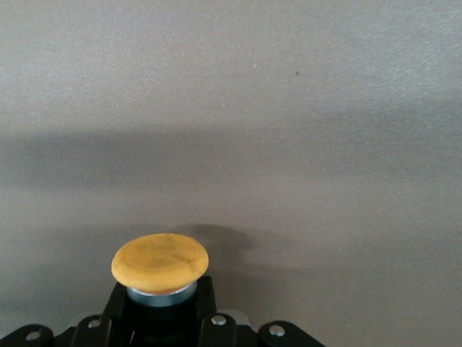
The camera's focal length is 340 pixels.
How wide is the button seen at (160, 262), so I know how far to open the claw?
A gripper closing on the button seen at (160, 262) needs an opening of about 1.6 in.
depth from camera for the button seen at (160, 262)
The estimated depth of the button seen at (160, 262) from the camera is 5.3 in.
